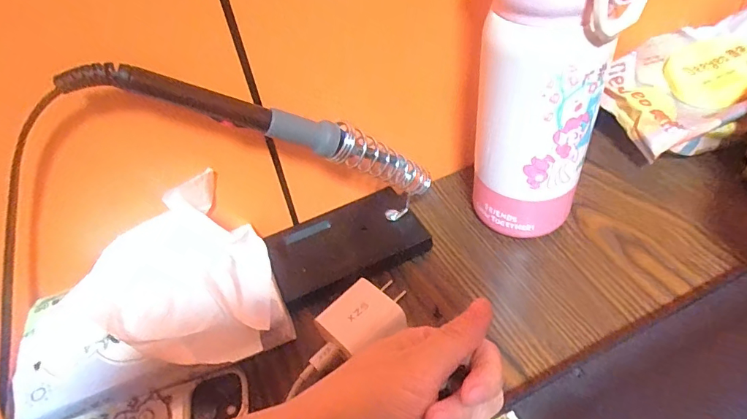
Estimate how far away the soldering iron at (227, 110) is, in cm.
26.0
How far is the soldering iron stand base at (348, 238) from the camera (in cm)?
33.3
